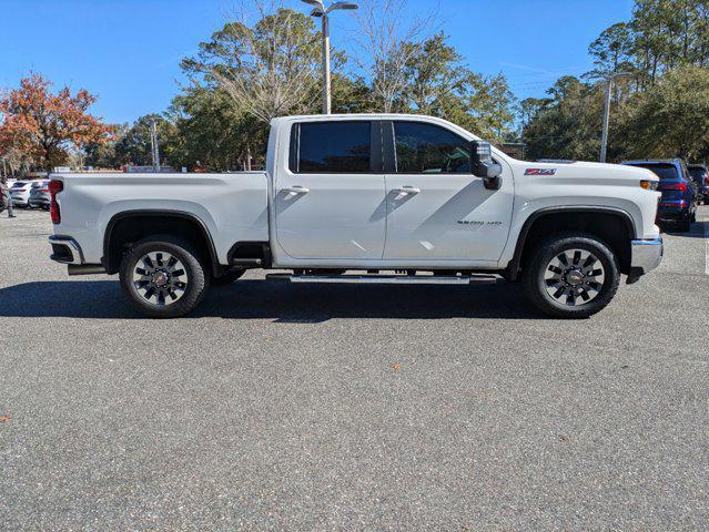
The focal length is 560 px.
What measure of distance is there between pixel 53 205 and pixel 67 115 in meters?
35.8

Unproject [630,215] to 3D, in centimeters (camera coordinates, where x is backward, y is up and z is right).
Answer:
(-555, 50, 272)

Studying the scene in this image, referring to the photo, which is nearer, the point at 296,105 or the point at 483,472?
the point at 483,472

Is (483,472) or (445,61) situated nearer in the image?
(483,472)

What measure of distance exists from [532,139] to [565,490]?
6304cm

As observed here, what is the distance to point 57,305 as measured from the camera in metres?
6.57

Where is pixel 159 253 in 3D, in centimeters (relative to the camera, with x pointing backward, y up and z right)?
(-581, 13, -201)

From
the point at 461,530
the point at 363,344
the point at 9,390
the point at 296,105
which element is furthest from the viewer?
the point at 296,105

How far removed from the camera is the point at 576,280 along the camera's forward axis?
18.7ft

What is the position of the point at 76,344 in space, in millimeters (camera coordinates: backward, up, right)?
(-5098, -706, -2515)

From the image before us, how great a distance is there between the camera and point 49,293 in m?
7.22

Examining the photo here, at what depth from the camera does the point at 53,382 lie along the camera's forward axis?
416cm

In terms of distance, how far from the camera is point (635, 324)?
18.7 ft

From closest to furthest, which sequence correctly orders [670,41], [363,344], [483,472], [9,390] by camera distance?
[483,472] < [9,390] < [363,344] < [670,41]

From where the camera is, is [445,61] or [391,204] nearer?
[391,204]

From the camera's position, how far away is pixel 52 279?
321 inches

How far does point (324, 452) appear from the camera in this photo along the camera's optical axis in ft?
10.2

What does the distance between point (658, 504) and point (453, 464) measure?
3.17ft

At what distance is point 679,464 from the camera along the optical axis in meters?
2.99

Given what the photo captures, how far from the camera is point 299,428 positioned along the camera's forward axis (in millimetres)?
3418

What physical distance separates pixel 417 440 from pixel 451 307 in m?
3.27

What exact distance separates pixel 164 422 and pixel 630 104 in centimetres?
4260

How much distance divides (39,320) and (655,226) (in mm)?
6387
